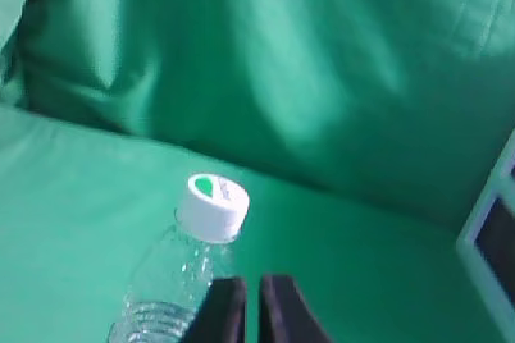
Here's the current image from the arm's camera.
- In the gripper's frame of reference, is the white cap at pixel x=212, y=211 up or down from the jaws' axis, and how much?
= 48 mm down
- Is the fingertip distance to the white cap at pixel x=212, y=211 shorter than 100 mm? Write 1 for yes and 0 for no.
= 0
